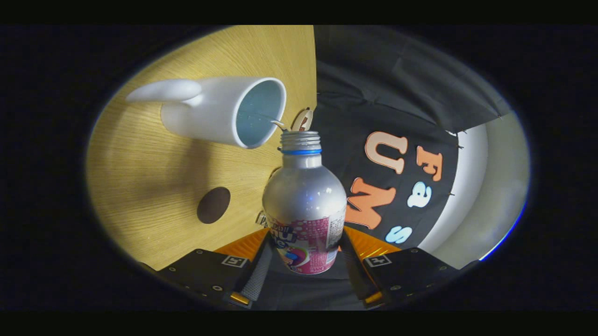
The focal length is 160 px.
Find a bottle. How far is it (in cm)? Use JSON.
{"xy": [303, 205], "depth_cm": 9.1}
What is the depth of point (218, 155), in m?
0.27
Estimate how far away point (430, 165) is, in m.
0.83
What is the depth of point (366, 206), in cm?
82.0
